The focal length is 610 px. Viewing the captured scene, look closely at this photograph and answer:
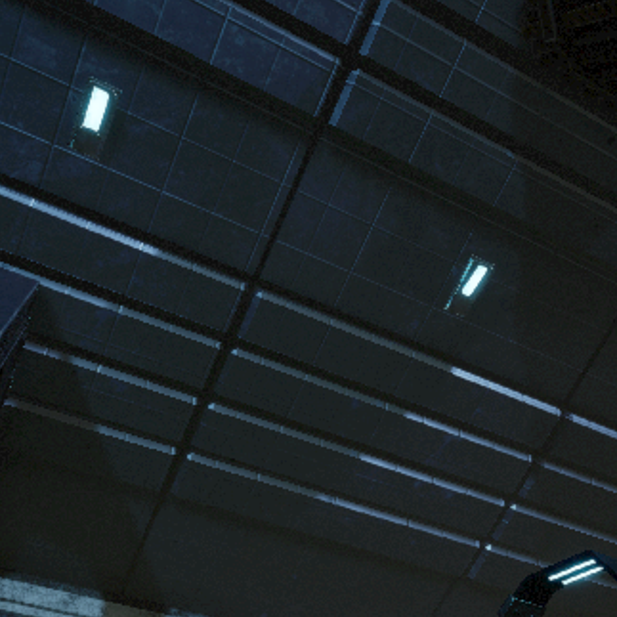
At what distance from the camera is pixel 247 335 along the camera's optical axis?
909 centimetres

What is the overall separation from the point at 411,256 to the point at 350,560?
18.2 ft

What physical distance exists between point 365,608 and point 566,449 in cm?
469

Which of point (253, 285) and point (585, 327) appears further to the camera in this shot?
point (585, 327)

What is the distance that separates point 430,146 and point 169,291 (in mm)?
4178

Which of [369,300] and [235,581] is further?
[235,581]

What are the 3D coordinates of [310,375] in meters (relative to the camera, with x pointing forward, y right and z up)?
(9.61, 0.00, -1.09)

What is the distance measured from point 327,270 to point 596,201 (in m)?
4.21

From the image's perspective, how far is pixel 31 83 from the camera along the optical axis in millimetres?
7797

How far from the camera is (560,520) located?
11620 millimetres

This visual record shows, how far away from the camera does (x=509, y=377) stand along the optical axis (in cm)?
1069

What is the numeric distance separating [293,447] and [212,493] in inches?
59.7

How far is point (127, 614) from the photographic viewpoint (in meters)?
9.56

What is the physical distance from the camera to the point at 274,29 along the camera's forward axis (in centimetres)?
824

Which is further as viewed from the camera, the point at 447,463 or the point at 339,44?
the point at 447,463

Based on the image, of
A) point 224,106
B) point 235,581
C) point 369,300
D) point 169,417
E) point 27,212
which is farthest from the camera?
point 235,581

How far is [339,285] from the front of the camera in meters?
9.50

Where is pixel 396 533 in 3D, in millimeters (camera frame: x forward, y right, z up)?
(10690, 1547, -4054)

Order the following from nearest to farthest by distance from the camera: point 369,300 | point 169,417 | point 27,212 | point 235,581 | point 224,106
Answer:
point 27,212 → point 224,106 → point 169,417 → point 369,300 → point 235,581

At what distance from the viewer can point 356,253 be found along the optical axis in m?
9.45

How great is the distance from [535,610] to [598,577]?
8.16 meters

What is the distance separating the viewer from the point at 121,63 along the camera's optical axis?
26.3 feet

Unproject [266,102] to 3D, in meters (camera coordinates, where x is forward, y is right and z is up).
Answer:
(8.58, -0.61, 2.69)
